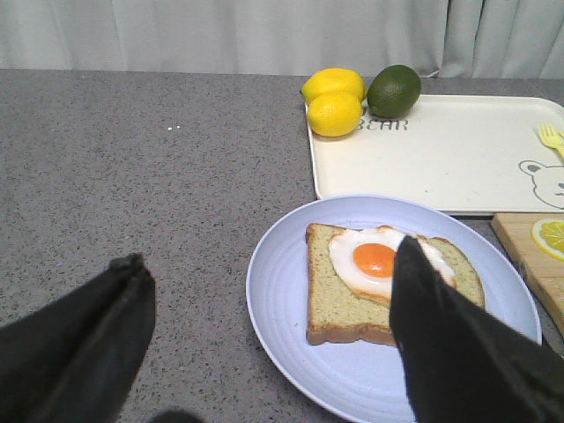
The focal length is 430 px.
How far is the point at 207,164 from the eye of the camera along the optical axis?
52.1 centimetres

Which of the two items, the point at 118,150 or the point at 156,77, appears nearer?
the point at 118,150

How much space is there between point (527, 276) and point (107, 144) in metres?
0.484

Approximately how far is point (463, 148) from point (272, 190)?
26.4 centimetres

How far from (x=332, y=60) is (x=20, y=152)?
47.7 centimetres

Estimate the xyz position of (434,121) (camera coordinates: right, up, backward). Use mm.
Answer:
(216, 100, -616)

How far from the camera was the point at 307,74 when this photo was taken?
0.733m

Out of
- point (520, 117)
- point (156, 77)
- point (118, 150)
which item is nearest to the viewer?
point (118, 150)

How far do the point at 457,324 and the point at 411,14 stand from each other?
68.8cm

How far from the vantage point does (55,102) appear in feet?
2.062

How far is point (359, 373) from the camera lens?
0.318m

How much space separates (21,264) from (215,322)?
189 mm

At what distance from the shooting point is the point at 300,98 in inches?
26.17

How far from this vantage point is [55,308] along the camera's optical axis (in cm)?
7.8

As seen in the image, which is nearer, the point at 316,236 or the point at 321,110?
the point at 316,236

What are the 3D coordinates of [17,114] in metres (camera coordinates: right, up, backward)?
(-0.366, 0.107, -0.601)

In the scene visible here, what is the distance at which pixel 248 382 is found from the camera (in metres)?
0.314

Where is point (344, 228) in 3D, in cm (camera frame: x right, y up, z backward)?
(5.7, -3.4, -40.3)

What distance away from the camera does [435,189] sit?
493 millimetres

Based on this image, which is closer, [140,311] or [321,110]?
[140,311]

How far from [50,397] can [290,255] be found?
0.331 m

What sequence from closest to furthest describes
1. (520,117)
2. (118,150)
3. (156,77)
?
(118,150)
(520,117)
(156,77)

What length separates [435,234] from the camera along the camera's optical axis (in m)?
0.408
